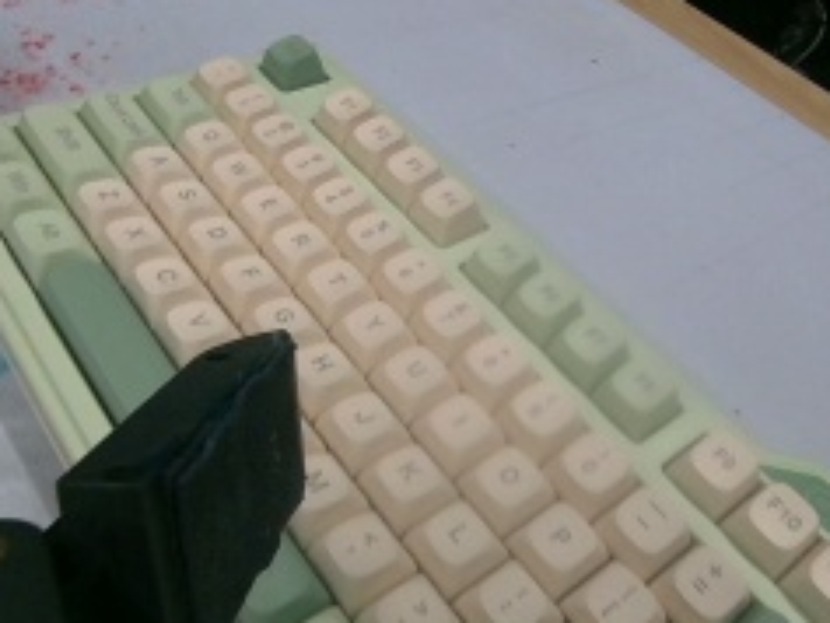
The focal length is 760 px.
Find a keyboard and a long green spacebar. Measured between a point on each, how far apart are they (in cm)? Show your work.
Keyboard: pixel (576, 589), depth: about 16.9 cm
Long green spacebar: pixel (124, 362), depth: about 18.4 cm
Offset in the image plane: about 11.9 cm
Depth offset = 18.4 - 16.9 = 1.5 cm
Total distance = sqrt(offset in the image plane^2 + depth offset^2) = sqrt(11.9^2 + 1.5^2) = 12.0 cm
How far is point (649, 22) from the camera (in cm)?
45.6
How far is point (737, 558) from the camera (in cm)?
18.0
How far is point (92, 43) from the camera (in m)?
0.318
